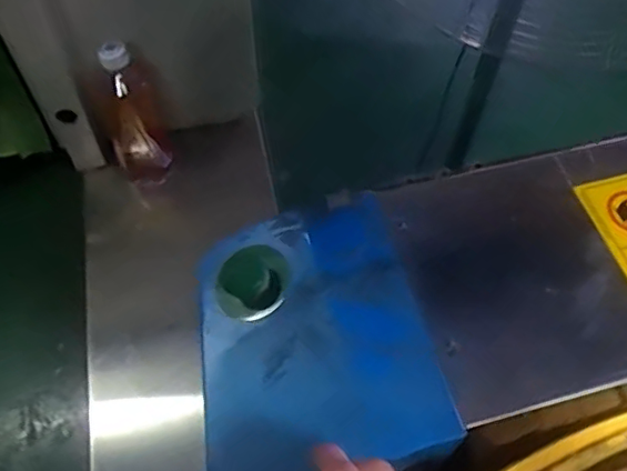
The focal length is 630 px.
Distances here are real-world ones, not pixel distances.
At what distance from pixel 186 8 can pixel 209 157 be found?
194mm

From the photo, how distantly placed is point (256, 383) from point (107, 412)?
3.916 feet

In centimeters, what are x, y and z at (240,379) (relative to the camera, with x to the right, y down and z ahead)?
(-5.1, 10.0, 43.4)

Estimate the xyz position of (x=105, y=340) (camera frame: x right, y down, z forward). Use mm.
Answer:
(-413, 209, 1246)

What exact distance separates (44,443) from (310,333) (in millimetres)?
390

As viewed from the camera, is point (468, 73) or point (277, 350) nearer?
point (277, 350)

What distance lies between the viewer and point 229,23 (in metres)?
0.712

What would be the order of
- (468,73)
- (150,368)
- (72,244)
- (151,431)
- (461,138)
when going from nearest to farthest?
(72,244), (468,73), (461,138), (150,368), (151,431)

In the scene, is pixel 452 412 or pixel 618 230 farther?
pixel 618 230

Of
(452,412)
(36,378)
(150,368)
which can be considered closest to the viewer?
(452,412)

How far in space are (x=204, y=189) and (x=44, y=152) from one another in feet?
0.669

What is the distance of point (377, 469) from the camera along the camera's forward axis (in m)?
0.336

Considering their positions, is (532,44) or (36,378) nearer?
(36,378)

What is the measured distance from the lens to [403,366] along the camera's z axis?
41.8 cm

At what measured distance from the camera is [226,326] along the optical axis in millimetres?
455

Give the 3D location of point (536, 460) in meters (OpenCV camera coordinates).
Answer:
(0.143, 0.145, 0.402)

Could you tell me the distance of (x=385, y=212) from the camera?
47.1cm

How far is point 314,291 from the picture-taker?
0.449 metres

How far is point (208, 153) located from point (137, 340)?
59.4 cm

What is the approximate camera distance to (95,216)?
88.5 cm

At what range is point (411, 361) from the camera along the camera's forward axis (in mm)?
420

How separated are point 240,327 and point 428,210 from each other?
0.546ft

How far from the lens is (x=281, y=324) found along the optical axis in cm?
44.4
